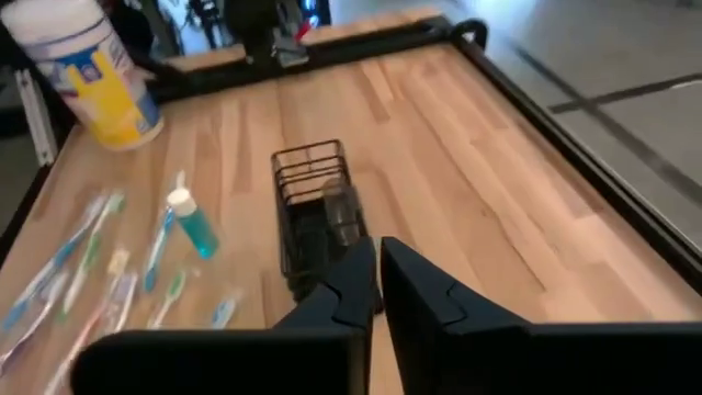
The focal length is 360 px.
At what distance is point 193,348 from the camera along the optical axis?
0.034 meters

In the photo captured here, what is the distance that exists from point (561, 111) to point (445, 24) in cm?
143.2

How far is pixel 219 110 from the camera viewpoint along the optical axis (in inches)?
24.12

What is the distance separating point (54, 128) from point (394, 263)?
73.0cm

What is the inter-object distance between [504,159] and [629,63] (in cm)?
218.3

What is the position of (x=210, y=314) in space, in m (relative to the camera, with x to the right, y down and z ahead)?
(-0.145, 0.126, 0.371)

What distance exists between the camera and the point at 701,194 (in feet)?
4.661

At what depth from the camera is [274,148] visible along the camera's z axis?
1.753 ft

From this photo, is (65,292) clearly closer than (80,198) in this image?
Yes

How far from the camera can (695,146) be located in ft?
5.211

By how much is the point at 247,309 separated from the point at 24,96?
1.720 ft

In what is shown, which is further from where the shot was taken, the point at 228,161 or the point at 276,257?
the point at 228,161

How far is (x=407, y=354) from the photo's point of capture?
0.081 metres

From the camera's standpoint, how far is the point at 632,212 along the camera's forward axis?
0.388 meters

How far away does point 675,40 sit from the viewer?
2103mm

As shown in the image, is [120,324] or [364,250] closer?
[364,250]

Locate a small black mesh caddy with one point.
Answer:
(310, 215)

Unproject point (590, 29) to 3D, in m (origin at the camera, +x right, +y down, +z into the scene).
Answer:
(1.551, -1.054, 2.268)
